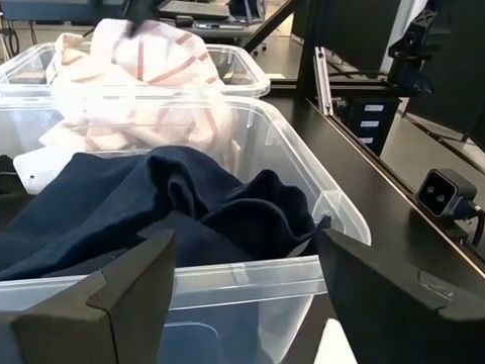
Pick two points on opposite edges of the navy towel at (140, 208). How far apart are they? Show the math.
Real size: about 17.3 cm
Edges: (14, 219), (304, 196)
Apparent size = sqrt((304 - 14)^2 + (219 - 196)^2) = 291 px
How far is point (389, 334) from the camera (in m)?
0.070
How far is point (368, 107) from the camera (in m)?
0.780
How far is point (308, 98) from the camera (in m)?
0.735
